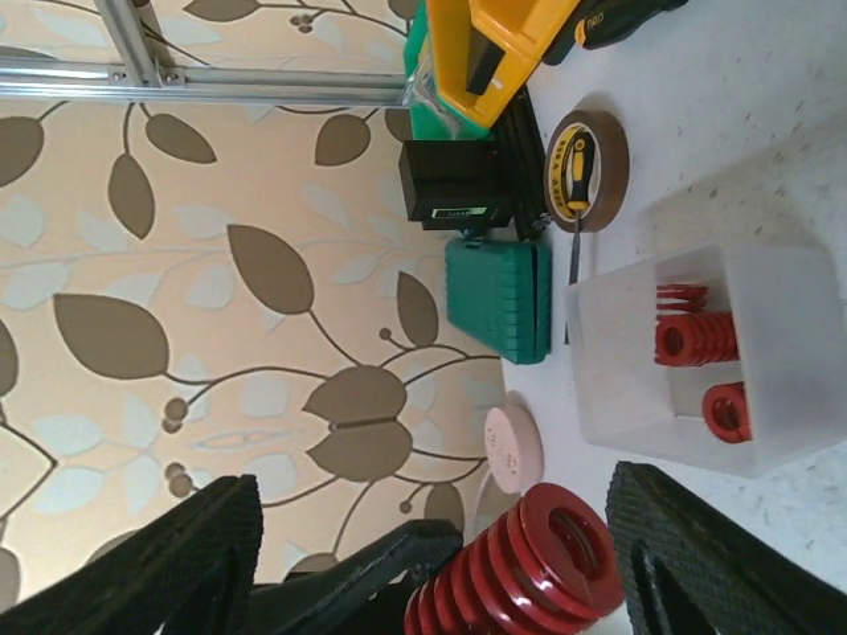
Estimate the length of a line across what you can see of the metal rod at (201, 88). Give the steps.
True size: about 4.2 cm
Opposite edges: (201, 102), (202, 69)
Size in pixels = sqrt((202 - 201)^2 + (102 - 69)^2) = 33 px
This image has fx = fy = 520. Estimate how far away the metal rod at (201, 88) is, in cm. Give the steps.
Distance = focal length * true size / size in pixels = 520 * 4.2 / 33 = 66.2 cm
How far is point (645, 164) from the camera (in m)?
0.370
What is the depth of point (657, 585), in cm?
7.9
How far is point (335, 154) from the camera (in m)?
0.733
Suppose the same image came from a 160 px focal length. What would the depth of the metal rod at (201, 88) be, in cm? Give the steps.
Distance = focal length * true size / size in pixels = 160 * 4.2 / 33 = 20.4 cm
